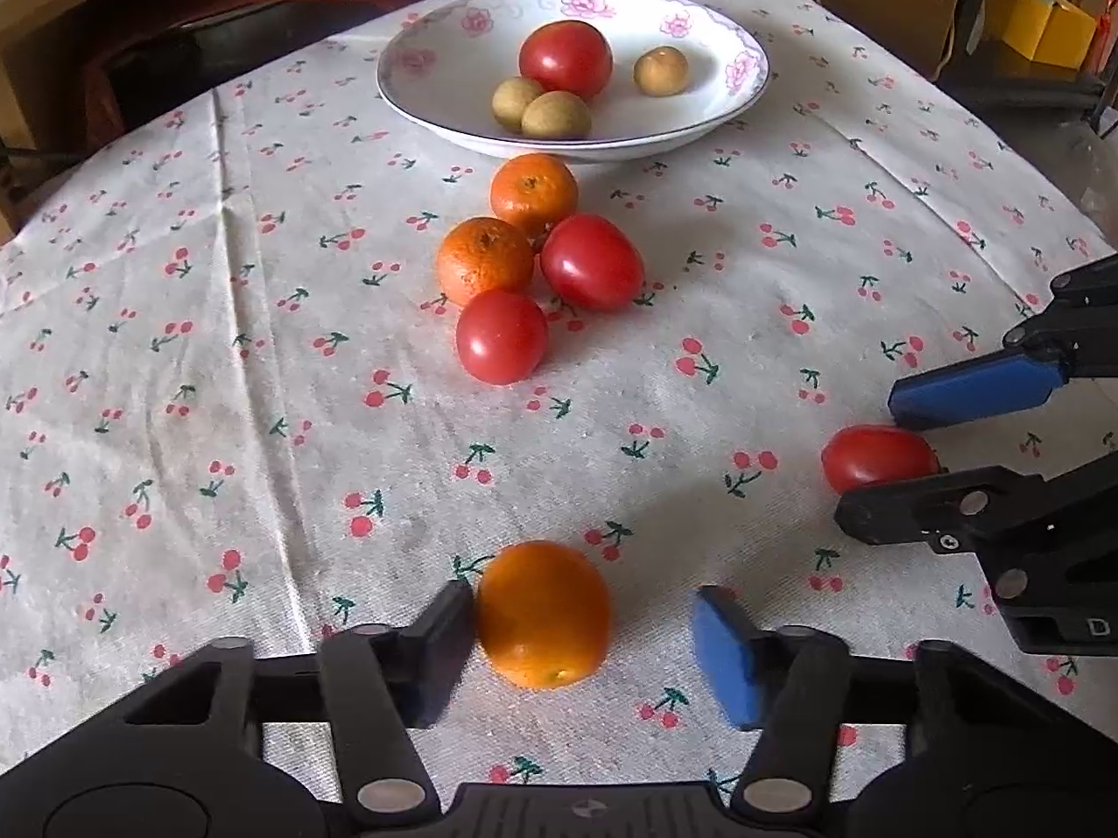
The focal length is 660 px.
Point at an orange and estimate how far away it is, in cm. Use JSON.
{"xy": [542, 612], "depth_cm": 13.5}
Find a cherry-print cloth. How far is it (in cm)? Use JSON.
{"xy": [153, 351], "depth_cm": 21.0}
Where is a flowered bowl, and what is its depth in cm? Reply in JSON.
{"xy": [432, 48], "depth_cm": 28.5}
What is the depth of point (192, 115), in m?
0.300
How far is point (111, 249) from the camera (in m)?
0.242
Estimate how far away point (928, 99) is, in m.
0.311
